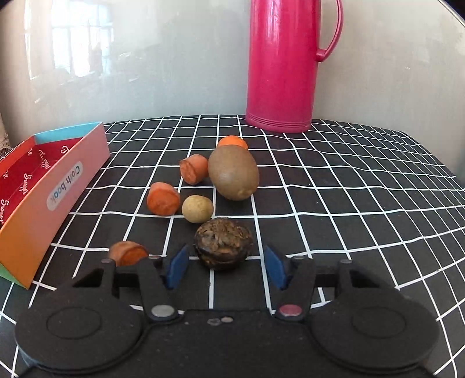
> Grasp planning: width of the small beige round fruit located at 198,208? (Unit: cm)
2.8
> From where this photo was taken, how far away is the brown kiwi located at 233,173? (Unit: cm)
19.4
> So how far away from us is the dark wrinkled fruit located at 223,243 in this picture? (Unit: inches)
5.1
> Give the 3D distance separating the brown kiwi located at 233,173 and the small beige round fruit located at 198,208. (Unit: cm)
4.7
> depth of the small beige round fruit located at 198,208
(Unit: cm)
17.5
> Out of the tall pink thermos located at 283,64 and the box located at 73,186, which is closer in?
box
